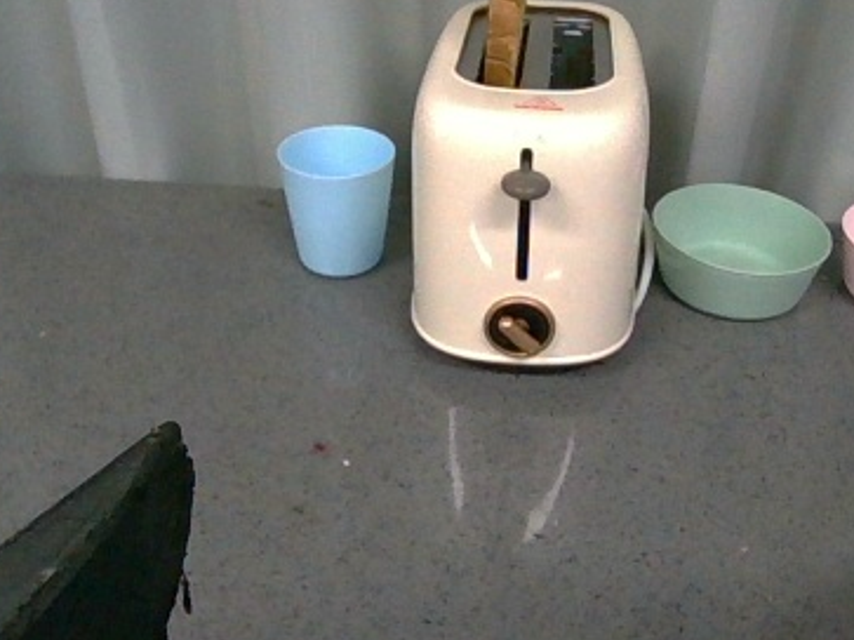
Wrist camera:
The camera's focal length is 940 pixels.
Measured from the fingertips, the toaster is 39 centimetres away.
